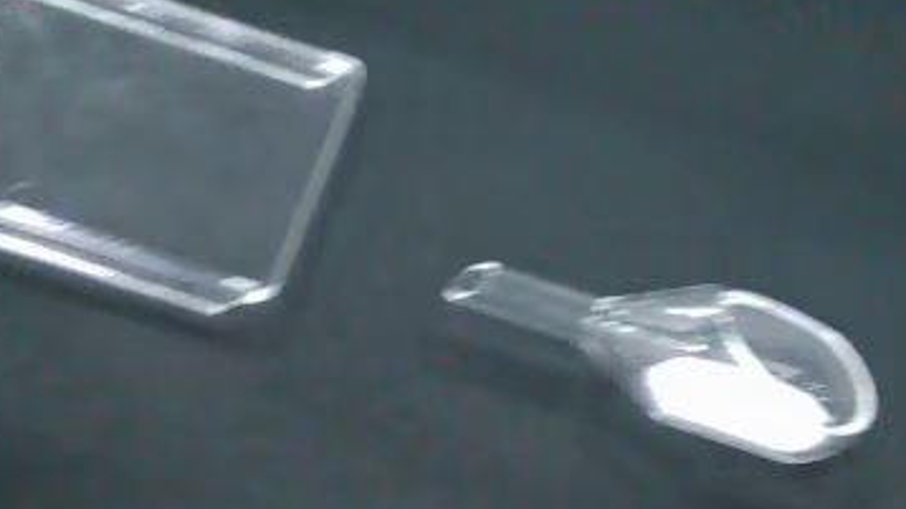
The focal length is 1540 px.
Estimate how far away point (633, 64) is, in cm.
46.0
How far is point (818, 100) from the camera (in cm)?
46.5
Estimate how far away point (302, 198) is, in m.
0.404
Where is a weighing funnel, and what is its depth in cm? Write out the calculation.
Position in the image: (697, 365)
Endpoints: (456, 277), (877, 415)
Apparent size = sqrt((877 - 456)^2 + (415 - 277)^2) = 443 px
Real size ≈ 11.2 cm
Distance = focal length * real size / apparent size = 1540 * 11.2 / 443 = 38.9 cm
